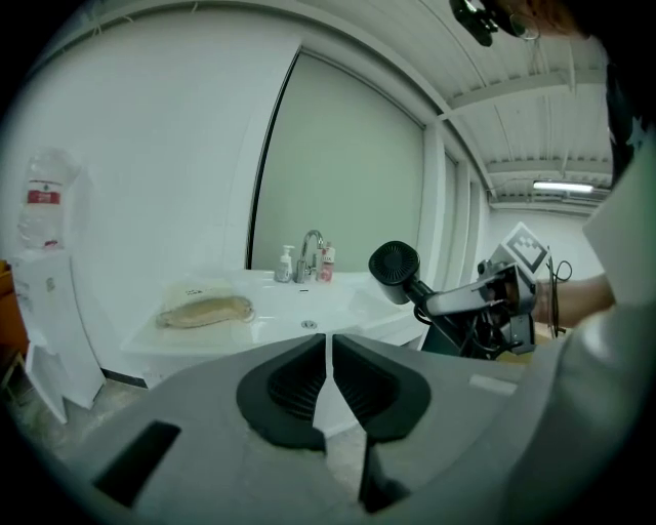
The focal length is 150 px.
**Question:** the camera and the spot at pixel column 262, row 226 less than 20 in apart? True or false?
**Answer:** false

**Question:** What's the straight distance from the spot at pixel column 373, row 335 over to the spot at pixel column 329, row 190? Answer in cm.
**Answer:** 90.4

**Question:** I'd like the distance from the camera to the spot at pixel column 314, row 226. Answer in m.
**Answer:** 0.965

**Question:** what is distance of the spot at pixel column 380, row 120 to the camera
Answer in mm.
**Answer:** 1089

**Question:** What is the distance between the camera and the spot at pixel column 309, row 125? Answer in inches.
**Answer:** 32.8

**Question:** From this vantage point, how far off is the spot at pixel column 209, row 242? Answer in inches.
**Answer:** 22.5

